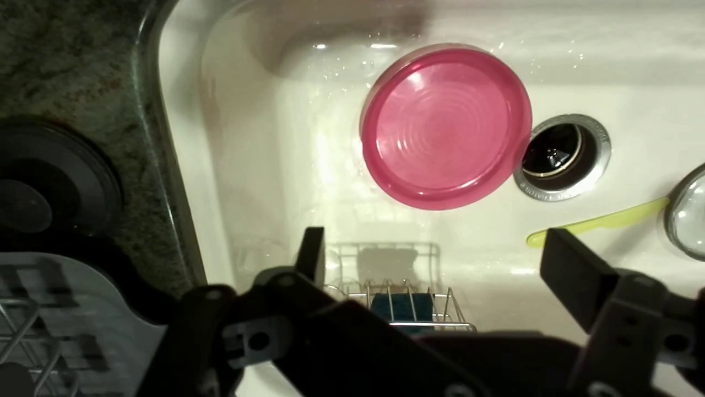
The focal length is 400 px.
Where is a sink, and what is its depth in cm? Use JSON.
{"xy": [242, 165], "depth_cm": 34.8}
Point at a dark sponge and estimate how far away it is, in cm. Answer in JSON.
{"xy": [415, 314], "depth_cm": 42.7}
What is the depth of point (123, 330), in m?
0.276
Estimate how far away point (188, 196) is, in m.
0.275
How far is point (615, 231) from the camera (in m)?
0.529
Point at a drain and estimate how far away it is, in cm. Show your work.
Location: (599, 170)
Endpoints: (547, 201), (584, 114)
Size in the image = sqrt((584 - 547)**2 + (201 - 114)**2) = 95 px
Real size ~ 11.2 cm
Distance = focal length * real size / size in the image = 400 * 11.2 / 95 = 47.2 cm
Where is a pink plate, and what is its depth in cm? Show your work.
Location: (446, 127)
Endpoints: (361, 138), (531, 114)
Size in the image = sqrt((531 - 361)**2 + (138 - 114)**2) = 172 px
Real size ~ 18.4 cm
Distance = focal length * real size / size in the image = 400 * 18.4 / 172 = 42.8 cm
